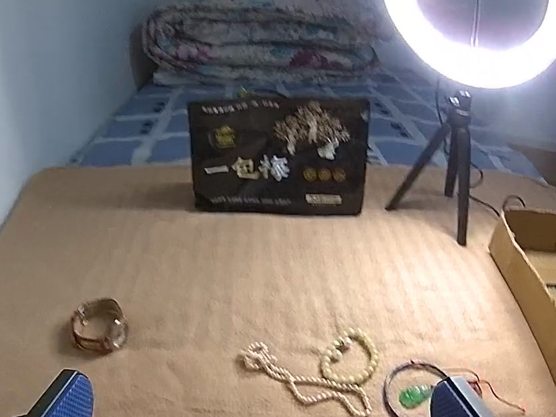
The brown-strapped watch gets reached by a sideways scan starting at the image centre if the scan goes which way, right or left?

left

If the brown-strapped watch were moved halfway toward the green pendant, would it then be right of the green pendant in the camera's view?

no

If an opening were sized for the brown-strapped watch but the black snack bag seen at column 264, row 153 needed to pass through, would it be too wide or too narrow?

too narrow

